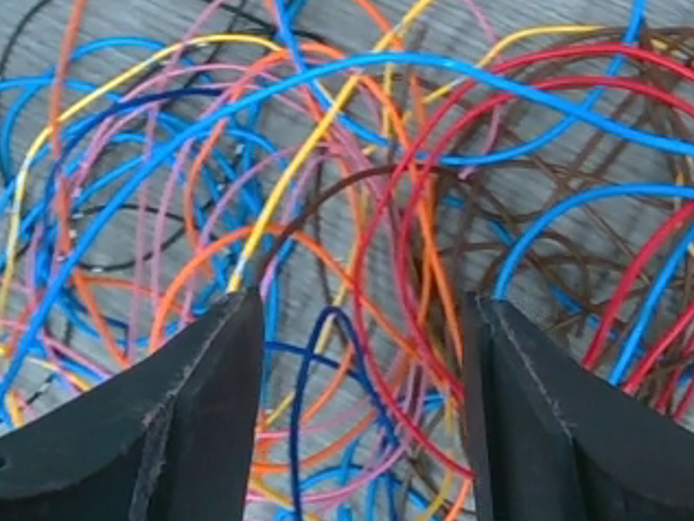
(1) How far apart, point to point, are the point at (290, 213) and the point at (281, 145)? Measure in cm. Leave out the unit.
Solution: 2.0
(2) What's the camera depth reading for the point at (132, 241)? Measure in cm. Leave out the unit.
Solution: 25.8
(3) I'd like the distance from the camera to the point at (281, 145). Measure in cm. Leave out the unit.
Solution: 24.4
